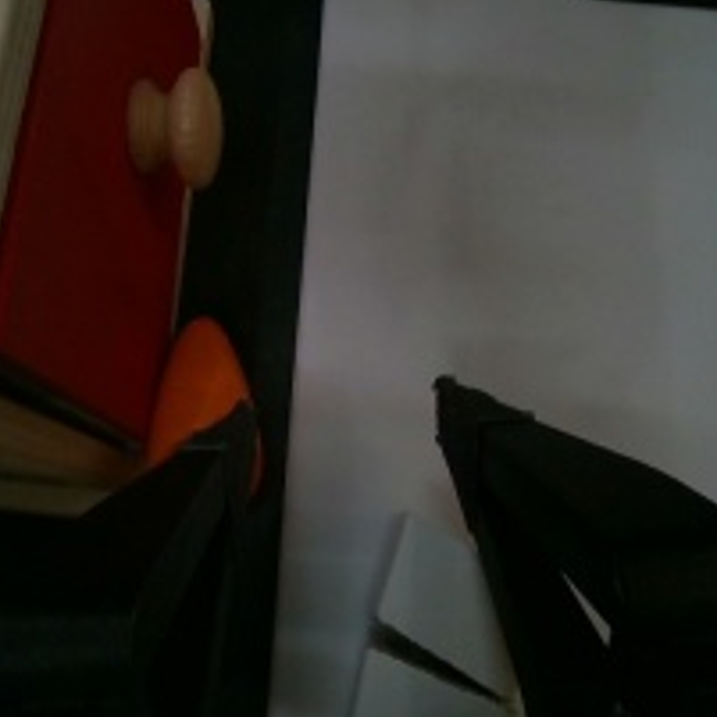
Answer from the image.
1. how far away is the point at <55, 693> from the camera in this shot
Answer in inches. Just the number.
2.7
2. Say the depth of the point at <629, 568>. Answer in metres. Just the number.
0.074
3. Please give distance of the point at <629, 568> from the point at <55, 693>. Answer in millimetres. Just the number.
74
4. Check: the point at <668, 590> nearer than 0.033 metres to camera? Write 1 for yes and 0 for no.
0
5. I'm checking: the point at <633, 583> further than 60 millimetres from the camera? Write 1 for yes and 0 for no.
1
